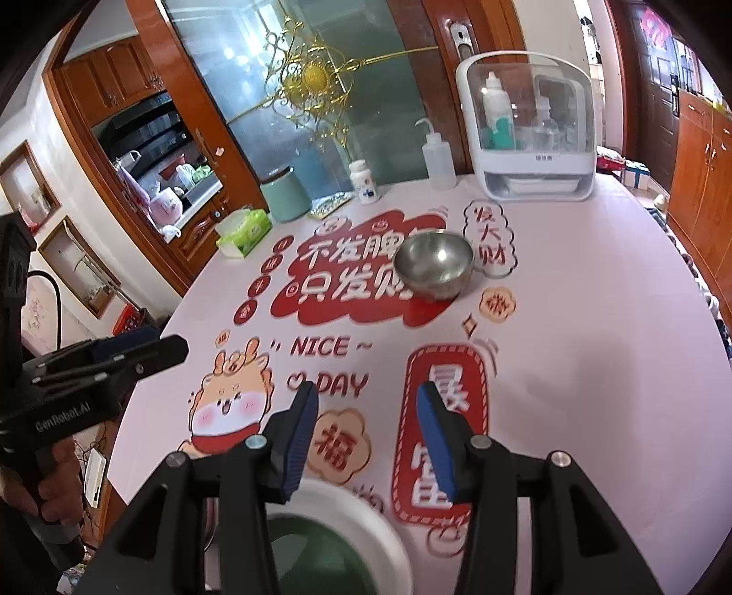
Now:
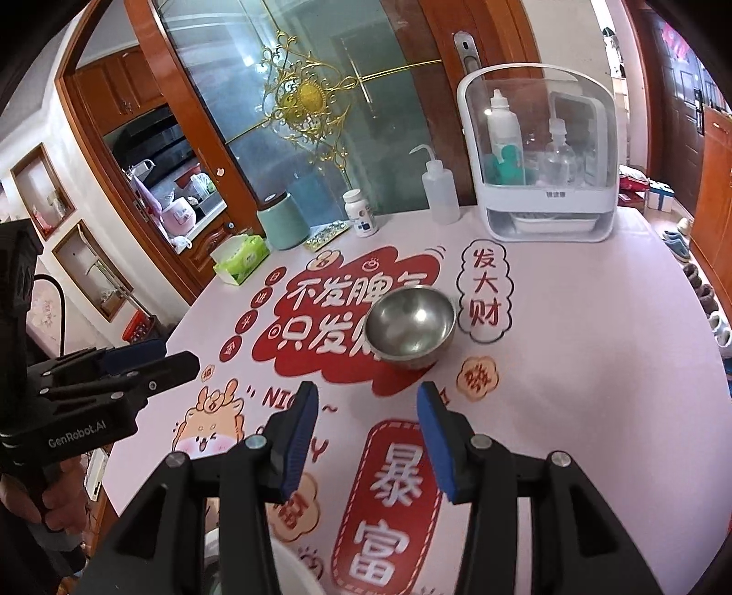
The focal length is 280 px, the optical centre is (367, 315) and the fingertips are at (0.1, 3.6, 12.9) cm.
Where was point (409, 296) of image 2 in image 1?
[429, 238]
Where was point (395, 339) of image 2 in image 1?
[422, 274]
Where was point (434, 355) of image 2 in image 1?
[458, 285]
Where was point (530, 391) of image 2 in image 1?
[542, 319]
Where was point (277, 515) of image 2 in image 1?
[322, 459]
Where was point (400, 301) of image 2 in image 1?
[424, 241]
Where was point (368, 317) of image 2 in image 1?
[395, 256]
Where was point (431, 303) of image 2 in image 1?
[450, 242]
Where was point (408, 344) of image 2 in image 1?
[435, 276]
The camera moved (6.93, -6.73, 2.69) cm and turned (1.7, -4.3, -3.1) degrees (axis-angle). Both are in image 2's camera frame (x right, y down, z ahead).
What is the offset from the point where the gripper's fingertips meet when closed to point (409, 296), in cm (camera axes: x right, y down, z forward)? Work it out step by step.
Same point in image 1: (429, 238)
Lens distortion: small
Corrected for the turn = (429, 238) rotated by (-1.7, 4.3, 3.1) degrees = (455, 249)
Disparity in y = 249 - 296 = -47 px
Pixels from centre = 249 - 315 = -66 px
Depth = (focal length × move down - pixels from centre × move ahead) / disparity = (280 × (-6.73) - (-66) × 2.69) / (-47) = (-1884.4 - (-177.54)) / (-47) = -1706.86 / (-47) = 36.3 cm
Right of the camera = (x - centre x) × depth / focal length = (409 - 367) × 36.3 / 280 = 5.4 cm
Down from the camera = (y - centre y) × depth / focal length = (296 - 315) × 36.3 / 280 = -2.5 cm
Offset = (right, down, depth) - fingertips = (5.4, -2.5, 36.3) - (0.1, 3.6, 12.9) = (5.3, -6.1, 23.4) cm
Between the fingers? no
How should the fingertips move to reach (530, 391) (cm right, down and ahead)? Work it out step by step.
Same point in image 1: (542, 319)
Lens distortion: too large to triangulate
Depth by eye ≈ 26.5 cm
Right of the camera ≈ 18.2 cm
Down from the camera ≈ 8.5 cm
Offset = (right, down, depth) - fingertips = (18.2, 8.5, 26.5) - (0.1, 3.6, 12.9) = (18.1, 4.9, 13.6) cm
Between the fingers? no
